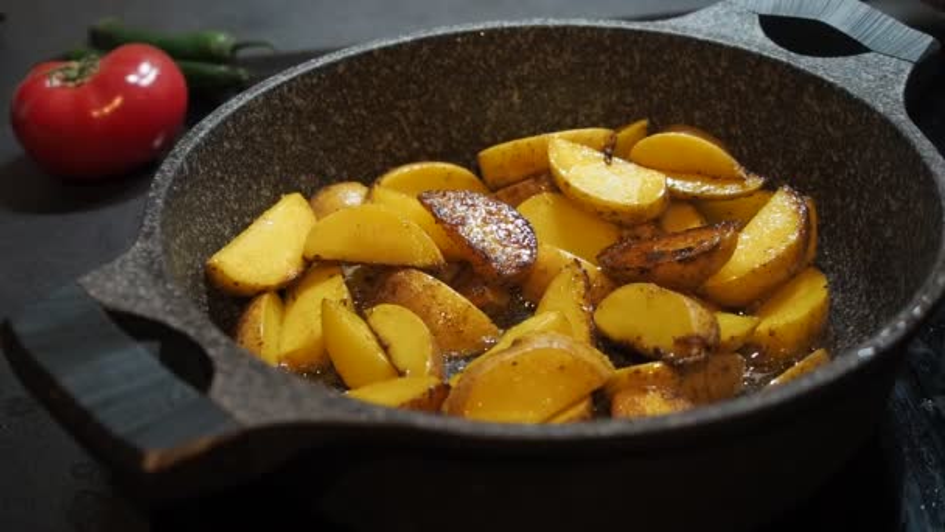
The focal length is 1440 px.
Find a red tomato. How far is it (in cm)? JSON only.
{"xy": [100, 112], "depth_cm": 71.3}
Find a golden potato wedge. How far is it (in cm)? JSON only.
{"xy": [529, 380], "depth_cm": 49.9}
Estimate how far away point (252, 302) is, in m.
0.572
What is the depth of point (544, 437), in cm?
43.4
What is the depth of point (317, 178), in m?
0.640
